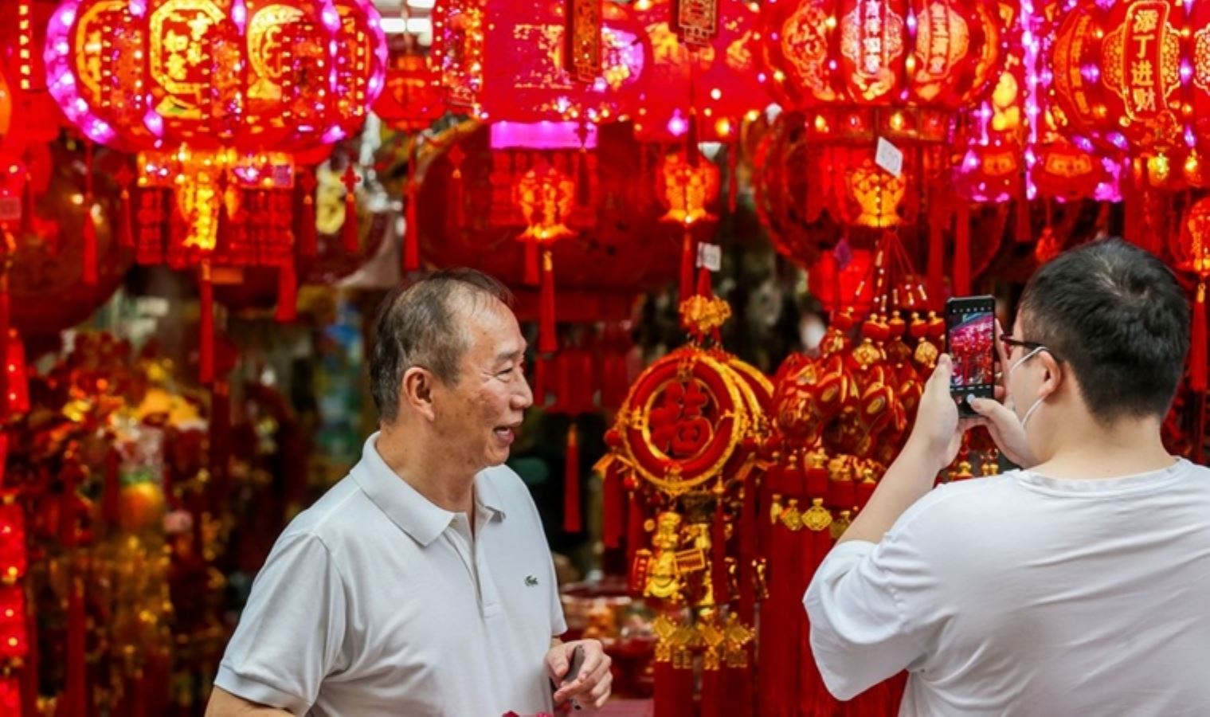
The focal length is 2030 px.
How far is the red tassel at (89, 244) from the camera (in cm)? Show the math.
Edges: (90, 204), (90, 285)
True size ≈ 19.2 cm
Size in the image = 285 − 204 = 81 px
Distance = focal length × true size ÷ size in the image = 2030 × 19.2 ÷ 81 = 481.2 cm
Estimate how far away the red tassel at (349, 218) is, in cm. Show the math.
Edges: (347, 190), (351, 253)
True size ≈ 14.5 cm
Size in the image = √((351 − 347)² + (253 − 190)²) = 63 px
Distance = focal length × true size ÷ size in the image = 2030 × 14.5 ÷ 63 = 467.2 cm
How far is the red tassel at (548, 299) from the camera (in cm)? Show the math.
Edges: (548, 247), (547, 353)
True size ≈ 23.9 cm
Size in the image = √((548 − 547)² + (353 − 247)²) = 106 px
Distance = focal length × true size ÷ size in the image = 2030 × 23.9 ÷ 106 = 457.7 cm
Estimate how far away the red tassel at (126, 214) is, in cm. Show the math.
Edges: (123, 188), (127, 248)
True size ≈ 13.6 cm
Size in the image = √((127 − 123)² + (248 − 188)²) = 60 px
Distance = focal length × true size ÷ size in the image = 2030 × 13.6 ÷ 60 = 460.1 cm
